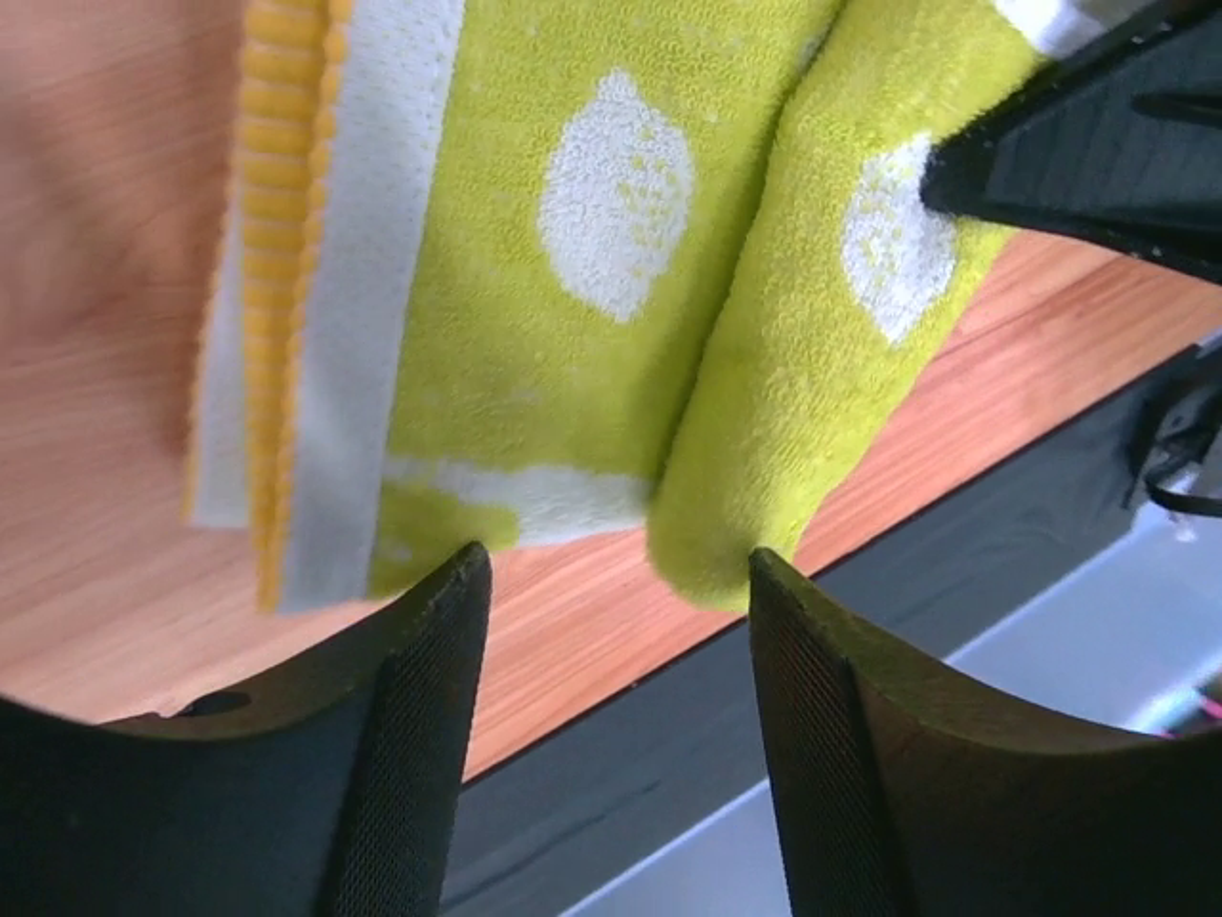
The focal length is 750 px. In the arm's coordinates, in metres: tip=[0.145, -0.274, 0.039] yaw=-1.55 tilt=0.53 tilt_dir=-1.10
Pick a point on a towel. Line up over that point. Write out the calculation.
Towel: at (579, 268)
Spot straight below the gripper: (582, 518)
Error right in the image ≈ 0.000 m
Error up in the image ≈ 0.056 m
Image right, in the arm's axes = (cos(yaw), sin(yaw)) = (cos(-1.55), sin(-1.55)) = (0.021, -1.000)
Image up, in the arm's axes = (-sin(yaw), cos(yaw)) = (1.000, 0.021)
Move = error right * image right + error up * image up = 0.000 * (0.021, -1.000) + 0.056 * (1.000, 0.021) = (0.056, 0.001) m
Target = tip + move = (0.145, -0.274) + (0.056, 0.001) = (0.201, -0.273) m
Length of the move = sqrt(0.056^2 + 0.001^2) = 0.056 m
Already lined up (within 0.02 m)? 0.056 >= 0.02, so no
